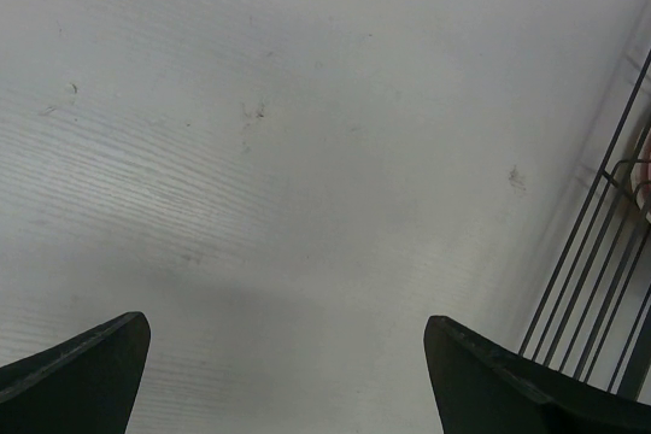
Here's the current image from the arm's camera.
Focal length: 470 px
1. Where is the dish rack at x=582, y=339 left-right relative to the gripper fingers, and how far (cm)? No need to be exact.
23 centimeters to the right
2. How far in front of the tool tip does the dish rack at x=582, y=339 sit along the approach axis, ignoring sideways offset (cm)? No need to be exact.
11 centimeters
